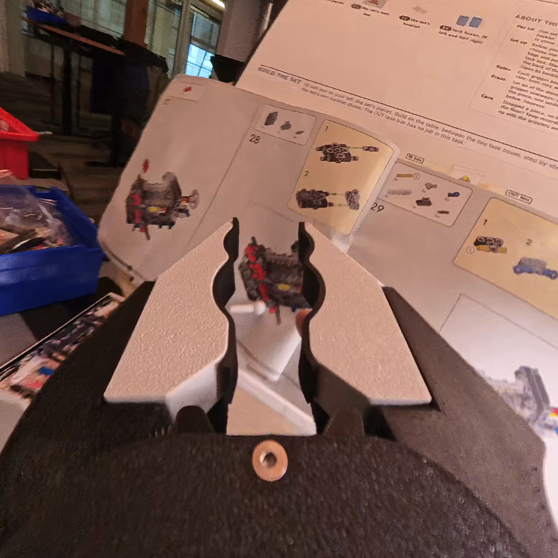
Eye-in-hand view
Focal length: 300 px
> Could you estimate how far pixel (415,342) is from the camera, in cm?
7.8
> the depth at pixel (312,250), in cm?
11.1
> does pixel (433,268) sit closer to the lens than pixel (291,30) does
yes
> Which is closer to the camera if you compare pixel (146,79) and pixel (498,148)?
pixel (498,148)
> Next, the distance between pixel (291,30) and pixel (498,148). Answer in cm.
20.4
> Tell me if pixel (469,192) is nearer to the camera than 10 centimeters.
no
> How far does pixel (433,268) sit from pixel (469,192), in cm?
5.8
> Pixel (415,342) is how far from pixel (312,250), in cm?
4.8
